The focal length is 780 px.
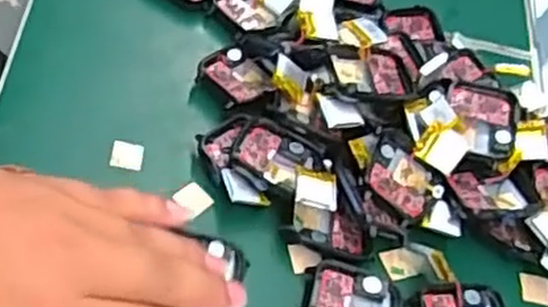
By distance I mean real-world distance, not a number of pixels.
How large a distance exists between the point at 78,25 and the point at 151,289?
0.189 metres

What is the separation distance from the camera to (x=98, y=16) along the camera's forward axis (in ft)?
1.437

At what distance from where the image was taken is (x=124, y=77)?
41.9 centimetres

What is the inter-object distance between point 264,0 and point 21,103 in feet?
0.518

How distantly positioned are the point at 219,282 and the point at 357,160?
10.0 centimetres

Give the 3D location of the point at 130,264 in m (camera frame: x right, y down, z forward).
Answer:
(-0.056, 0.043, 0.299)

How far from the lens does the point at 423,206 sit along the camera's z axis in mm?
398

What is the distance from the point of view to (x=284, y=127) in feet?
1.318

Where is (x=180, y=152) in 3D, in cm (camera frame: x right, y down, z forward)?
(-4.9, -0.1, 40.3)

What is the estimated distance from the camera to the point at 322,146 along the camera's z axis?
40.7 centimetres

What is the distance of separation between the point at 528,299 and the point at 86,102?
244 millimetres

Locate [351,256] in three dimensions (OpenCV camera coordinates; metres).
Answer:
(0.036, 0.049, 0.378)

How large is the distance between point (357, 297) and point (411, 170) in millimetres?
74

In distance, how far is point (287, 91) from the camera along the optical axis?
399 mm

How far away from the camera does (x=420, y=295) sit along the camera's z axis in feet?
1.269

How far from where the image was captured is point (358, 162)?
395 millimetres

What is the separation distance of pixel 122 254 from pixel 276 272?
0.333 feet

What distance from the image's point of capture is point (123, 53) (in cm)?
42.9
